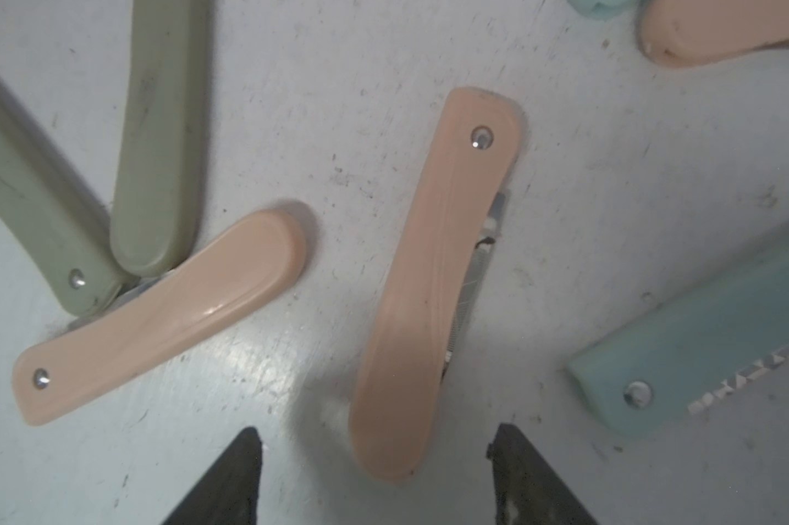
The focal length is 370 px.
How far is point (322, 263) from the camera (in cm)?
10.8
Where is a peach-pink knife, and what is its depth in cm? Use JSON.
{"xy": [432, 287], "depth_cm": 9.7}
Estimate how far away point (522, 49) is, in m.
0.103
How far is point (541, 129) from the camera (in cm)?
10.2
